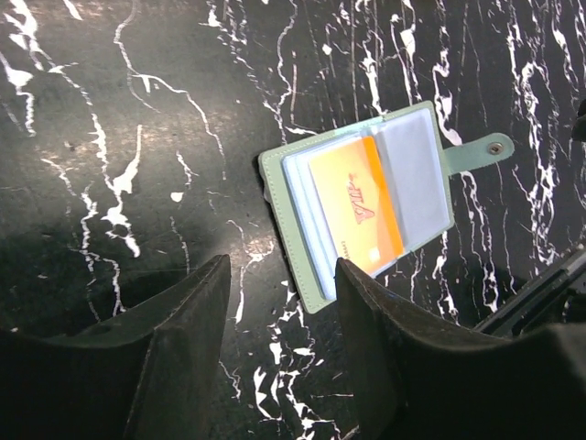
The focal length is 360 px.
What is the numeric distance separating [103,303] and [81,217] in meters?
0.042

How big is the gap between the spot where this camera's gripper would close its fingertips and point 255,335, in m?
0.081

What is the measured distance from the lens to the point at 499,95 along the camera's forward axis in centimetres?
33.3

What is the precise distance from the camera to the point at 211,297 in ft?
0.359

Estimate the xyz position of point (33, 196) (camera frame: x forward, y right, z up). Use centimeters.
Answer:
(15.5, -11.1, 1.2)

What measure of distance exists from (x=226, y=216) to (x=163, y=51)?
90 millimetres

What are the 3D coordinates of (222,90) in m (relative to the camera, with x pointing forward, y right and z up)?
(0.197, -0.035, 0.073)

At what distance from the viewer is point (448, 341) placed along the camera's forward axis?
0.065m

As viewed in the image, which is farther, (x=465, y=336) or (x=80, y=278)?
(x=80, y=278)

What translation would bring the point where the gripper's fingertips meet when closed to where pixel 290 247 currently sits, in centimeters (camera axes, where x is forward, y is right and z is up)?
(6.8, 0.5, 0.3)

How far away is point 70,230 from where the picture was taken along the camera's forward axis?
16.3cm

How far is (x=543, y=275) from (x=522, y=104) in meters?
0.184

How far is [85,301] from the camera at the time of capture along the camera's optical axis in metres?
0.167

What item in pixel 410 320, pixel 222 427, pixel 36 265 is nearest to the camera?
pixel 410 320

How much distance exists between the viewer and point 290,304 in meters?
0.225

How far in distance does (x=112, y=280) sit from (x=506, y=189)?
35.0 centimetres

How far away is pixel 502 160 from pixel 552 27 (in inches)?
6.75

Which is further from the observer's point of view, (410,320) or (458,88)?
(458,88)

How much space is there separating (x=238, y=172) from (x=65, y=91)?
90 millimetres

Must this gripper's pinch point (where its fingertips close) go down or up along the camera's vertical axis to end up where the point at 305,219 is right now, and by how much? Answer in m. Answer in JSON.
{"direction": "up", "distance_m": 0.020}

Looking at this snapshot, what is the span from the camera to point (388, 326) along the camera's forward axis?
0.078 m

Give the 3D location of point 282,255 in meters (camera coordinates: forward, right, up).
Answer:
(0.220, -0.002, -0.020)

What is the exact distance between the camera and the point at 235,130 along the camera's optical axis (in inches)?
7.94

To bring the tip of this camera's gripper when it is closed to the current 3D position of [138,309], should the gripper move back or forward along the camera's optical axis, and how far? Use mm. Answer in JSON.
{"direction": "back", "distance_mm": 61}

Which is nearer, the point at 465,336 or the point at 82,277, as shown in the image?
the point at 465,336

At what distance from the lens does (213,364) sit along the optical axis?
0.378 ft

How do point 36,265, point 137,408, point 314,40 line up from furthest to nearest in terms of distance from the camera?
point 314,40
point 36,265
point 137,408
